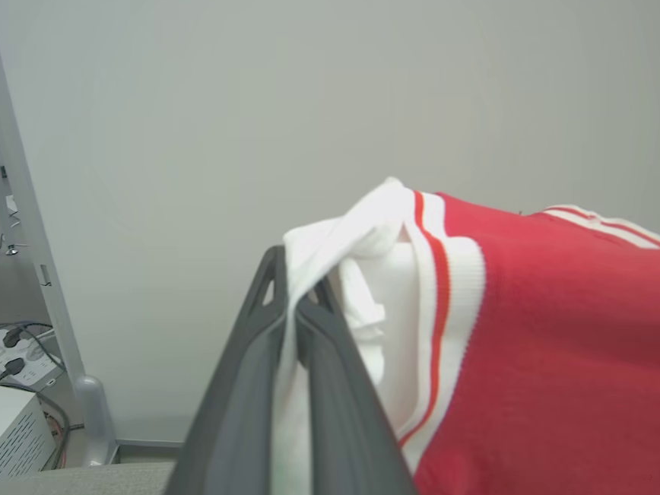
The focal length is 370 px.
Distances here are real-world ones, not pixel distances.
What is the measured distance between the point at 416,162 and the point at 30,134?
0.418 m

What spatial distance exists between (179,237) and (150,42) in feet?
0.698

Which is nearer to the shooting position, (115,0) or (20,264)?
(115,0)

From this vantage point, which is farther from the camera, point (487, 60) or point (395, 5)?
point (487, 60)

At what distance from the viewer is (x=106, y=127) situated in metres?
0.353

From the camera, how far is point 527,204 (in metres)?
0.463

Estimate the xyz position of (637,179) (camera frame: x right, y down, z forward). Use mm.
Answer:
(351, -79, 465)

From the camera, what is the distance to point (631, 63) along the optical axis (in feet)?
1.297

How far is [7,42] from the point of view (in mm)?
306

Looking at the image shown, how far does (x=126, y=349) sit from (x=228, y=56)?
424 millimetres

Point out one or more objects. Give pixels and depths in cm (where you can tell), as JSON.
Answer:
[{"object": "pale wall panel", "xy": [322, 85], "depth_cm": 36.4}, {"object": "white power strip", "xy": [6, 351], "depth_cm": 79.0}, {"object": "white sleeve", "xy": [375, 260]}]

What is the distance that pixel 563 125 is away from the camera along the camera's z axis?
1.377 ft

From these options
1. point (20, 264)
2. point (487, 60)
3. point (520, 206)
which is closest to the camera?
point (487, 60)

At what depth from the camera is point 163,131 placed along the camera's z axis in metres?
0.363

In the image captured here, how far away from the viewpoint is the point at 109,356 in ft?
1.678

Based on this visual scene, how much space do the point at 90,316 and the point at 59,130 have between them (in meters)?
0.260

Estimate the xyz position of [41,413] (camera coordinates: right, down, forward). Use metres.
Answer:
(-0.525, 0.307, 0.609)

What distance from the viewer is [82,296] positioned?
1.497 ft
